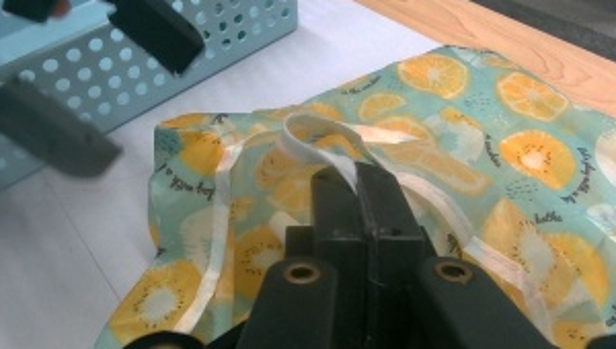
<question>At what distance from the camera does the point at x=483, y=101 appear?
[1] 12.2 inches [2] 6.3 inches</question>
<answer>[1] 12.2 inches</answer>
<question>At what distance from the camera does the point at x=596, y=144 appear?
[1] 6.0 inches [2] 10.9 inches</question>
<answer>[2] 10.9 inches</answer>
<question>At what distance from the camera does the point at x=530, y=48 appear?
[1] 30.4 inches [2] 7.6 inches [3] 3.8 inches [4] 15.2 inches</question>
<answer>[4] 15.2 inches</answer>
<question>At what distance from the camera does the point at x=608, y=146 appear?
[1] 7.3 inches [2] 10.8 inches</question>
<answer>[2] 10.8 inches</answer>
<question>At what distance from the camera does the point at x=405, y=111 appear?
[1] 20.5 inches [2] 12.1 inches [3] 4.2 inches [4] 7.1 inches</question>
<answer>[2] 12.1 inches</answer>
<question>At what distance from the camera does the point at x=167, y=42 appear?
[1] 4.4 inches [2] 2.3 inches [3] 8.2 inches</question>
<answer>[3] 8.2 inches</answer>
